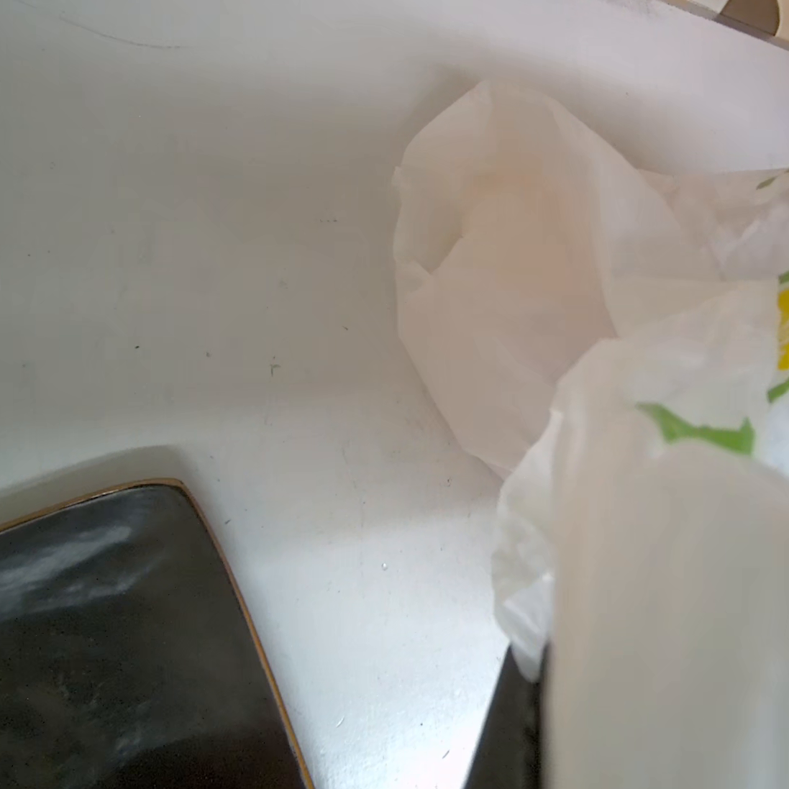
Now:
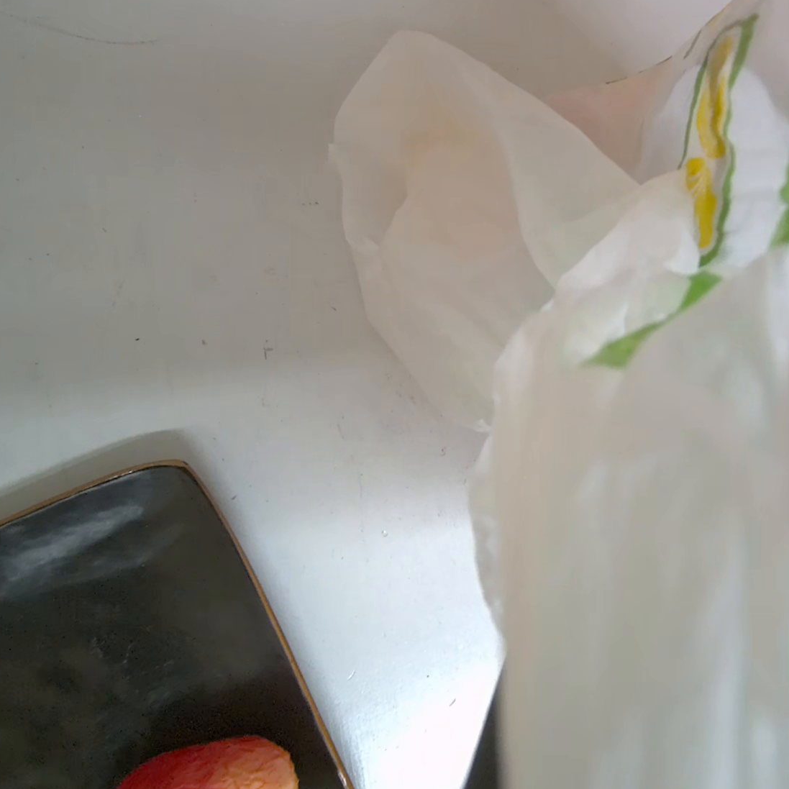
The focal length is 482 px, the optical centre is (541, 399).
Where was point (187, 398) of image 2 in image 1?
[185, 412]
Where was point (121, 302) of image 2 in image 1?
[123, 307]
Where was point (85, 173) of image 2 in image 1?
[97, 172]
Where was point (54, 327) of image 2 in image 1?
[47, 329]
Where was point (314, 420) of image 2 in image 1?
[318, 443]
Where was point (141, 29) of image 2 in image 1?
[168, 34]
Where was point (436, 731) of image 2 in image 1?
[427, 787]
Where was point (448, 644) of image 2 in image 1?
[444, 689]
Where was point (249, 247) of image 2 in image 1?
[262, 259]
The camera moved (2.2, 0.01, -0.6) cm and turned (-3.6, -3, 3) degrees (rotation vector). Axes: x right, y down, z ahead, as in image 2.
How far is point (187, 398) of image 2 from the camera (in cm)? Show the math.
Match in image 1: (185, 412)
Lens distortion: small
Without the rotation = (185, 412) rotated by (3.6, 3, -3) degrees = (223, 399)
Parallax in x = 223 - 187 = 36 px
Pixels from centre = 223 - 541 = -318 px
Depth = (focal length · move right - pixels from centre · move ahead) / parallax = (482 · 2.2 - (-318) · (-0.6)) / 36 = (1060.4 - 190.8) / 36 = 869.6 / 36 = 24.2 cm
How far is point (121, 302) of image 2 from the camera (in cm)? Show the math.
Match in image 1: (123, 307)
Lens distortion: small
Without the rotation = (123, 307) rotated by (3.6, 3, -3) degrees = (156, 301)
Parallax in x = 156 - 121 = 35 px
Pixels from centre = 156 - 541 = -385 px
Depth = (focal length · move right - pixels from centre · move ahead) / parallax = (482 · 2.2 - (-385) · (-0.6)) / 35 = (1060.4 - 231) / 35 = 829.4 / 35 = 23.7 cm
